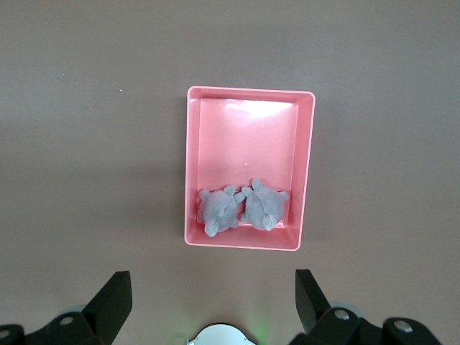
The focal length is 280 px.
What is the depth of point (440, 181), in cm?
63.6
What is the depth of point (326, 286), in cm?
69.6
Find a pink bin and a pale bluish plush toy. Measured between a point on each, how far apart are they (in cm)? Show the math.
Pink bin: pixel (248, 134), depth ~ 63.4 cm
Pale bluish plush toy: pixel (264, 212), depth ~ 59.2 cm
Offset in the image plane ~ 17.3 cm
Depth offset = 63.4 - 59.2 = 4.2 cm
Distance = sqrt(offset in the image plane**2 + depth offset**2) = sqrt(17.3**2 + 4.2**2) = 17.8 cm
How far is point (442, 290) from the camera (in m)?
0.687
